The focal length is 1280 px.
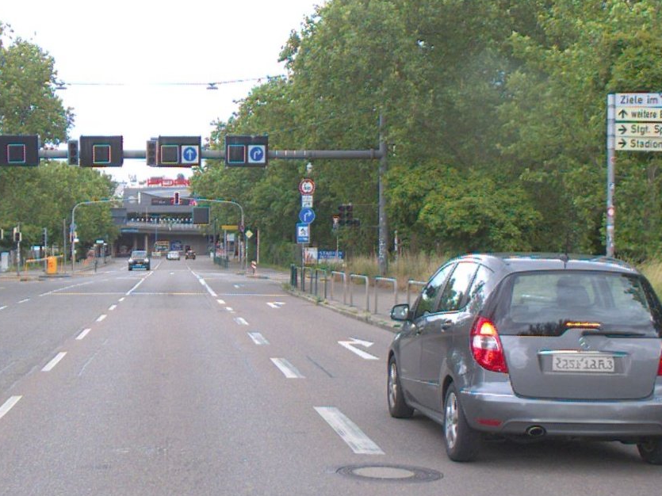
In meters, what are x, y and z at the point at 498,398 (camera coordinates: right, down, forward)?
(1.16, 1.00, 9.12)

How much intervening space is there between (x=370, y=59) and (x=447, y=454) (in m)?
39.1

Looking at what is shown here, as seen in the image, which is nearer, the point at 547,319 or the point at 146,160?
the point at 547,319

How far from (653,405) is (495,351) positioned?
1.12 metres

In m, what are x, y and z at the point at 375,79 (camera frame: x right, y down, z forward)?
(1.62, -5.91, 47.67)

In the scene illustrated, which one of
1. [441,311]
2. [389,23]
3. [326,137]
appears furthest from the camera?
[326,137]

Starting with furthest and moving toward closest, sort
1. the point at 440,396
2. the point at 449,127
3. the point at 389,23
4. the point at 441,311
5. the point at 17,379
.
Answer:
the point at 449,127, the point at 389,23, the point at 17,379, the point at 441,311, the point at 440,396

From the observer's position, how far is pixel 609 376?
30.2ft

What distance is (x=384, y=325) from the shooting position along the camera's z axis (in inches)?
1088

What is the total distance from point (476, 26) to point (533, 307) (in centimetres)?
3883

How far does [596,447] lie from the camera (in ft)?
31.0

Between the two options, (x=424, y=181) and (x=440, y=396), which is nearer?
(x=440, y=396)

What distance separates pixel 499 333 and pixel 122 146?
45.3 meters

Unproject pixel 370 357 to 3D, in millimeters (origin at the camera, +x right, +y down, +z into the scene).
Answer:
(572, 1536, 18979)

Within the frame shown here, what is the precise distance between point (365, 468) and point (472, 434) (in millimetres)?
847

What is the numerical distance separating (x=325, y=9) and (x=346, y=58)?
225 inches

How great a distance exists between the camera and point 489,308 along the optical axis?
934cm

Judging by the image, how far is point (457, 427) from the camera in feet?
34.2

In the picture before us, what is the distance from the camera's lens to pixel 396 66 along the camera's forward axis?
45.8 m

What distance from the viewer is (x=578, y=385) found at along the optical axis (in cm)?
913

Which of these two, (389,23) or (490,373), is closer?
(490,373)

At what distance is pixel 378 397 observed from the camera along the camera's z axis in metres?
13.9

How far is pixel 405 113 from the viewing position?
150ft
